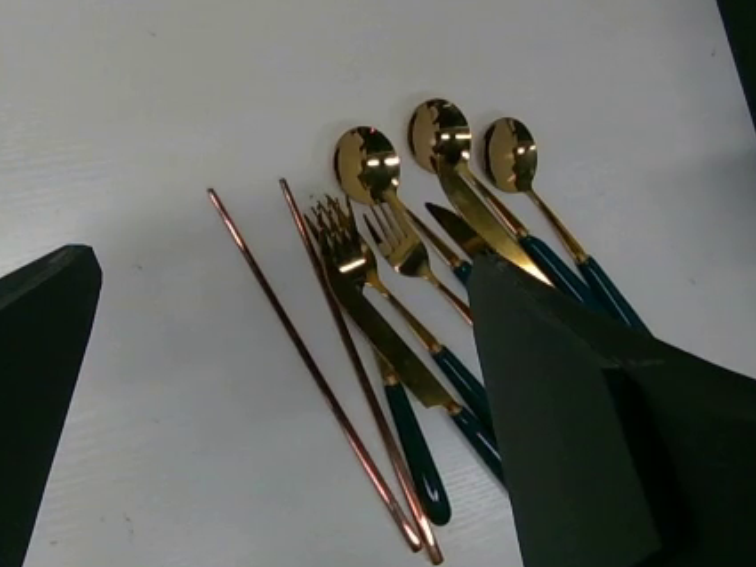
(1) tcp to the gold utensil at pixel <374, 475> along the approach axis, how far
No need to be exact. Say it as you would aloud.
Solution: four centimetres
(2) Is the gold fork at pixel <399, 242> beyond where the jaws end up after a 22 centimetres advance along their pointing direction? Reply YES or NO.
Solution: NO
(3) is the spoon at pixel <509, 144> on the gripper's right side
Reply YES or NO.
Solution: YES
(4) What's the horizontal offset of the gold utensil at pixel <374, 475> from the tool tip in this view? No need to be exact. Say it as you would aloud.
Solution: right by four centimetres
